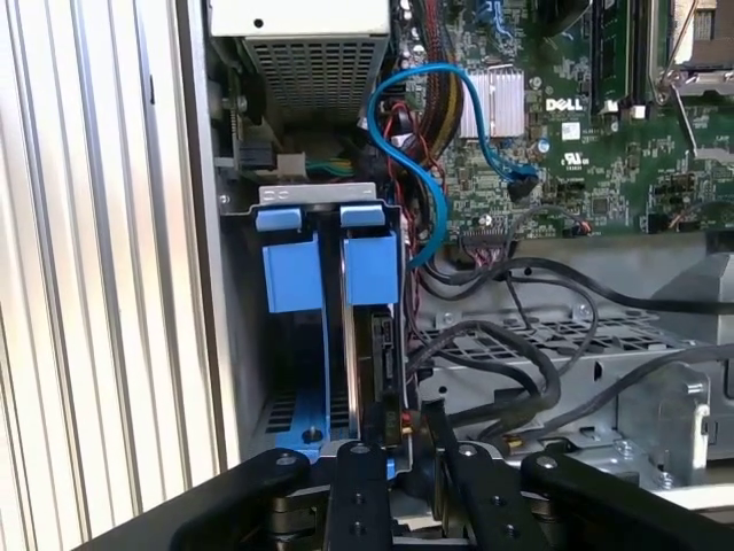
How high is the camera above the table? 32.5 centimeters.
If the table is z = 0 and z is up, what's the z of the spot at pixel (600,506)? 24.8 centimeters.
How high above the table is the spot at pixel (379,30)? 15.9 centimeters.
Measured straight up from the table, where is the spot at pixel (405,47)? 4.3 centimeters.
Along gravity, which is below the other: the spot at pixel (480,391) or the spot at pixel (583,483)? The spot at pixel (480,391).
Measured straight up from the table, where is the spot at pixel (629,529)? 25.4 centimeters.
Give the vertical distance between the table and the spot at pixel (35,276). 0.0 centimeters.
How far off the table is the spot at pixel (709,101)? 1.5 centimeters.
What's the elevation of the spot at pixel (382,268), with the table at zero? 14.9 centimeters.
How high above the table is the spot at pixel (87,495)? 0.0 centimeters.
